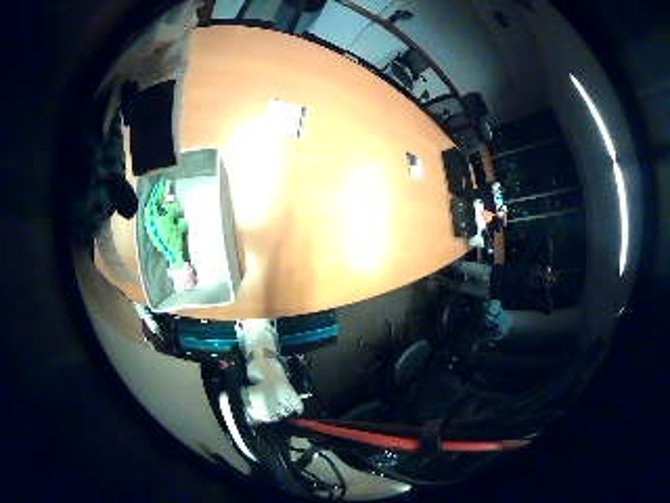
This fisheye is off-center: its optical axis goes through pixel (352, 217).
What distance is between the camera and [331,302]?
52.4cm

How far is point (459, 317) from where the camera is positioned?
1.73 metres

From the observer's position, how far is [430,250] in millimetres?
927

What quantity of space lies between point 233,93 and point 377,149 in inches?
28.21

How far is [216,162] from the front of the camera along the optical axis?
30.0cm

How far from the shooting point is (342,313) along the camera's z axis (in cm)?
134.7

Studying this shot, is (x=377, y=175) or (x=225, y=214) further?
(x=377, y=175)

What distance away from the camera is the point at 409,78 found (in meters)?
1.88

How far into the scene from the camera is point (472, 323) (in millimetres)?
1493

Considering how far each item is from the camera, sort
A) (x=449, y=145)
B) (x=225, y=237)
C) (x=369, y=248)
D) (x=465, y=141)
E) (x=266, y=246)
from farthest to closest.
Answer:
(x=465, y=141) → (x=449, y=145) → (x=369, y=248) → (x=266, y=246) → (x=225, y=237)

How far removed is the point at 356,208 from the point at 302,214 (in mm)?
231

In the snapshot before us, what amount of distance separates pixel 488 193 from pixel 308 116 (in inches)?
70.34

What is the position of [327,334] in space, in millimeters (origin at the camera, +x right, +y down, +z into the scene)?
(-105, 487, 526)

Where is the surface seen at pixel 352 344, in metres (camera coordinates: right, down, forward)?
(-0.010, 1.373, 1.329)

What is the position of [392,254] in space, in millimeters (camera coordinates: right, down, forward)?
(188, 198, 729)

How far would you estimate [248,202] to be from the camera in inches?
16.68

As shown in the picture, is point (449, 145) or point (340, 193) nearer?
point (340, 193)

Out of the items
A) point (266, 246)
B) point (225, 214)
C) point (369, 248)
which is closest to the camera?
point (225, 214)

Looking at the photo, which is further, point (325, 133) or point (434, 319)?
point (434, 319)

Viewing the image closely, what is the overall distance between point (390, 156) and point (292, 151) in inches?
21.10

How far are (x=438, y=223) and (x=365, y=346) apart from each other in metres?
1.53

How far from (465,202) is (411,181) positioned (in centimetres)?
71.9

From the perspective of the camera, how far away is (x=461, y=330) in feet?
5.04
